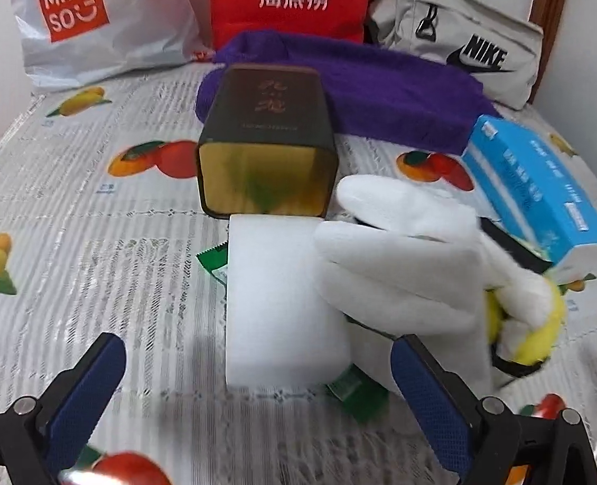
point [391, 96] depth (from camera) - 35.8 cm
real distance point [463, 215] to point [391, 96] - 29.1 cm
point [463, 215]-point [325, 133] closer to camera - point [463, 215]
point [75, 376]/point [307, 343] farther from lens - point [307, 343]
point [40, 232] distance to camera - 18.0 cm
